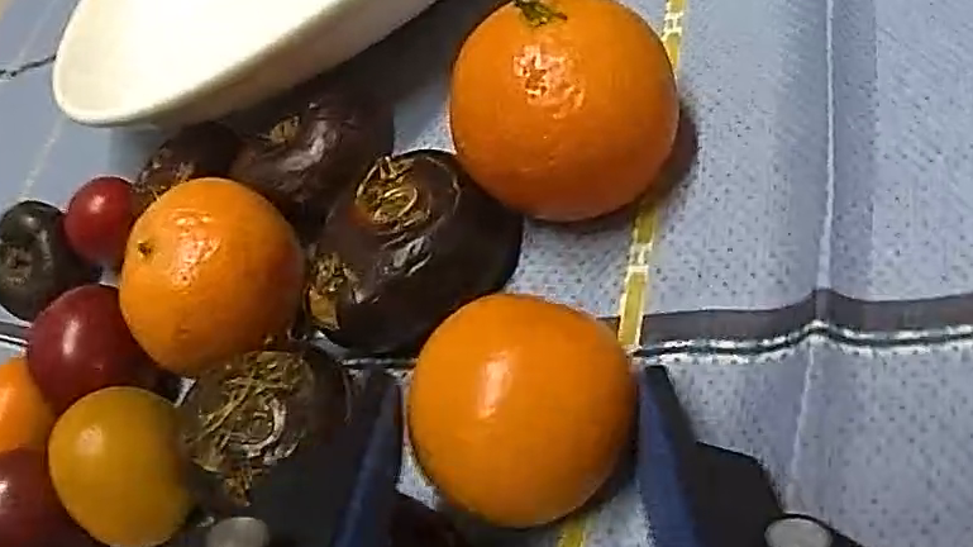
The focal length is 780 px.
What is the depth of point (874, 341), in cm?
11.6
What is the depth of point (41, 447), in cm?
18.0
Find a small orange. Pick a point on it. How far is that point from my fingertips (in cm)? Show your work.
Where the fingertips would meet: pixel (526, 409), depth ~ 12.9 cm
Small orange: pixel (519, 405), depth ~ 10.4 cm
Ahead = object depth - fingertip depth = 10.4 - 12.9 = -2.5 cm
Right of the fingertips ~ -0.1 cm
Down from the fingertips ~ -0.8 cm
Straight-line distance = sqrt(ahead**2 + right**2 + down**2) = sqrt((-2.5)**2 + (-0.1)**2 + (-0.8)**2) = 2.6 cm
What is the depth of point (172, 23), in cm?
30.4
